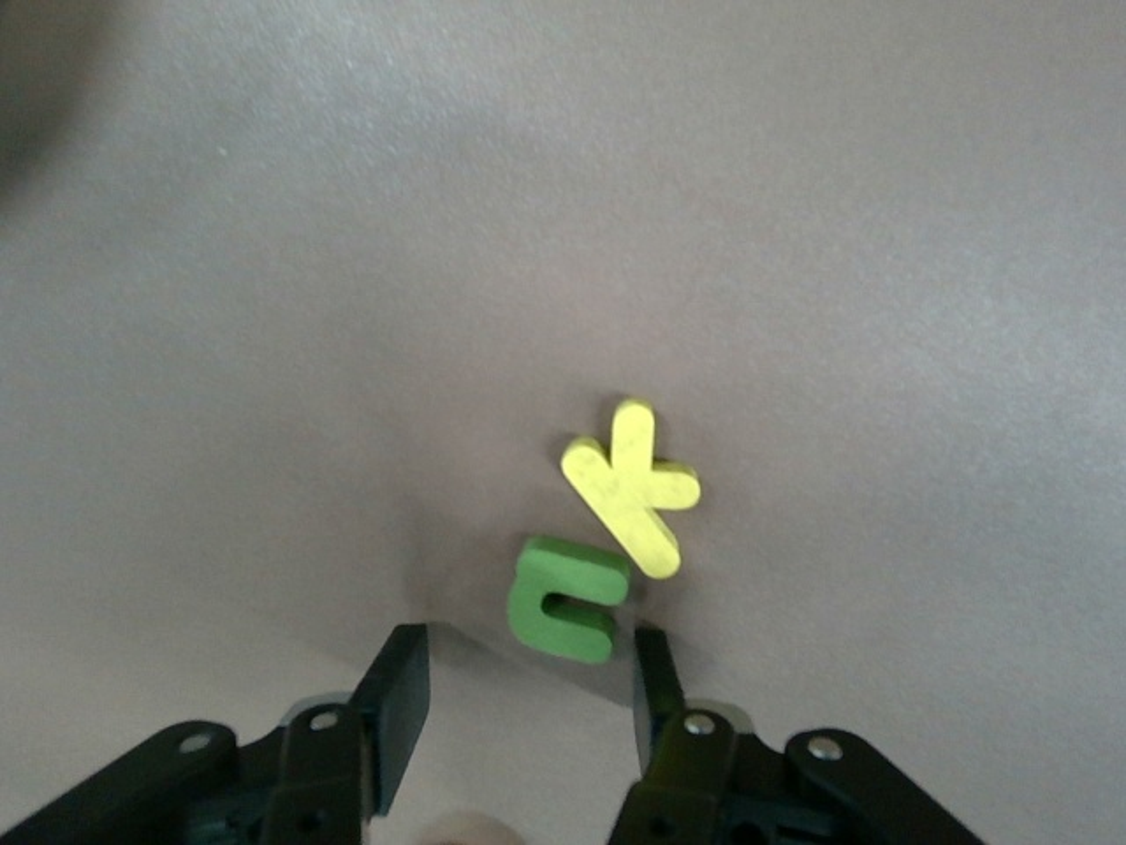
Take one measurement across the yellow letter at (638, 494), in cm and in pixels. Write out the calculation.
True size ≈ 2.0 cm
Edges: (604, 523), (678, 463)
Size in the image = sqrt((678 - 604)^2 + (523 - 463)^2) = 95 px
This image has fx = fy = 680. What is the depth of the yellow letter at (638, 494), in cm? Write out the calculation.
Depth = focal length * true size / size in the image = 680 * 2.0 / 95 = 14.3 cm
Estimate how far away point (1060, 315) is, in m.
0.130
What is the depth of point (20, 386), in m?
0.158
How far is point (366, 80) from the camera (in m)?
0.135
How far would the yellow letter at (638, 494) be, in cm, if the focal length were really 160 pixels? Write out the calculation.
Depth = focal length * true size / size in the image = 160 * 2.0 / 95 = 3.4 cm
